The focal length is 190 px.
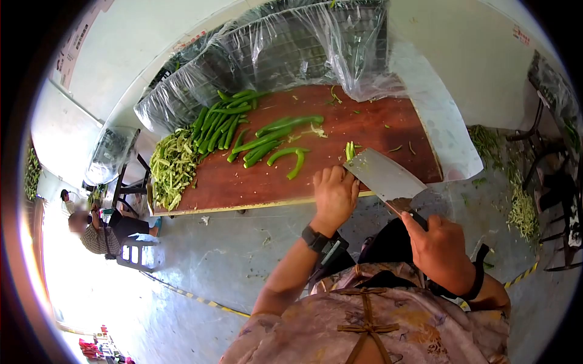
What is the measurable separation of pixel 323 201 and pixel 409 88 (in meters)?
0.447

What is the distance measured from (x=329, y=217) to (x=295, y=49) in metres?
0.476

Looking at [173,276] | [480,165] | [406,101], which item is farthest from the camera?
[173,276]

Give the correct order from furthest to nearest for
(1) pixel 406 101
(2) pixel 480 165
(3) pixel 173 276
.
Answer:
(3) pixel 173 276
(1) pixel 406 101
(2) pixel 480 165

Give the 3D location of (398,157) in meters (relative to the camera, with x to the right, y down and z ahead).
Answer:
(0.214, -0.083, 0.401)

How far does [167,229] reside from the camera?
4.653 ft

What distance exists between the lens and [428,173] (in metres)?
0.366

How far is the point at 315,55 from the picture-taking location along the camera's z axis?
457 mm

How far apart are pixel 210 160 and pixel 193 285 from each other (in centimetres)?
121.8

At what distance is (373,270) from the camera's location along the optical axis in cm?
40.0

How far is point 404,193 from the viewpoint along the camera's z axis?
312mm

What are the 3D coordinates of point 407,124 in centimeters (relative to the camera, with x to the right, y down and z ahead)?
(26.2, -18.0, 42.1)

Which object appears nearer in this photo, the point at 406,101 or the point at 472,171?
the point at 472,171

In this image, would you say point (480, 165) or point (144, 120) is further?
point (144, 120)

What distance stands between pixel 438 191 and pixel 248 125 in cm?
117.3

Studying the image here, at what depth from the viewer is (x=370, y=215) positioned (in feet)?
3.613

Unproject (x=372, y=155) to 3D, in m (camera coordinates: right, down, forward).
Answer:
(0.147, -0.086, 0.404)

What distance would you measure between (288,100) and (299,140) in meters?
0.167

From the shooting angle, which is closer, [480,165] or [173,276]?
[480,165]

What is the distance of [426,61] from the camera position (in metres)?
0.481

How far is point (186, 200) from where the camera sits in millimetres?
531

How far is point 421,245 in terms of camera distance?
0.667 ft

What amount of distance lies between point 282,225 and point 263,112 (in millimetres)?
809
